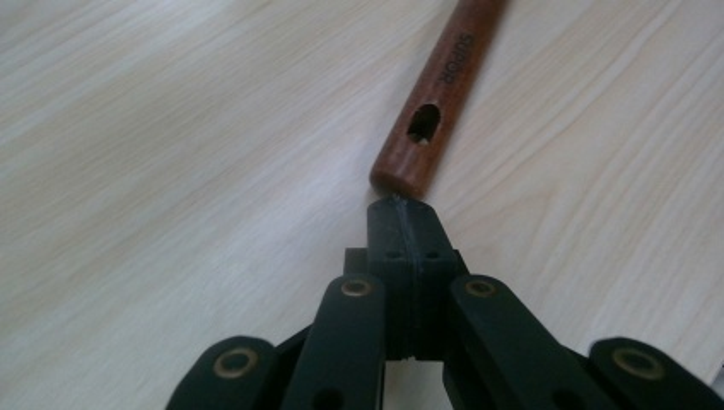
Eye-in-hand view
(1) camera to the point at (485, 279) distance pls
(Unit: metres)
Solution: The depth is 0.074 m.
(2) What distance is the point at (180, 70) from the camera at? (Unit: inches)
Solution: Somewhere near 5.0 in.
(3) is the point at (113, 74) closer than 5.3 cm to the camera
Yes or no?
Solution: no
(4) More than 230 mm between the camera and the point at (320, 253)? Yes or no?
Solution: no
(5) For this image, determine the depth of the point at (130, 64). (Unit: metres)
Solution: 0.127 m.
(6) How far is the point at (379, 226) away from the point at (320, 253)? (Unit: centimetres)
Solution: approx 3.0 cm
